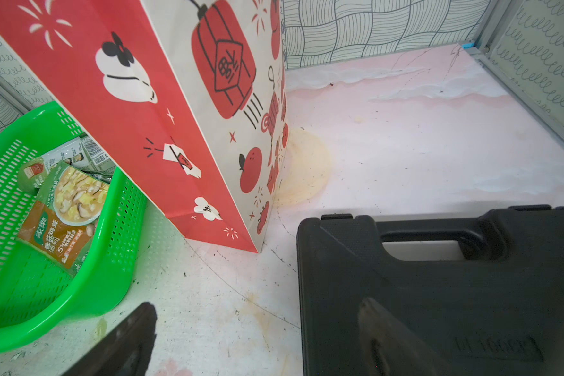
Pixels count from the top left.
Relative to the camera, the basket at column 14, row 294 sits at a depth of 29 centimetres.
The scene depth at the black case at column 482, row 306 is 14 centimetres.
Measured against the claw, the black case at column 482, row 306 lies right.
Compared with the jaws, the basket is off to the left.
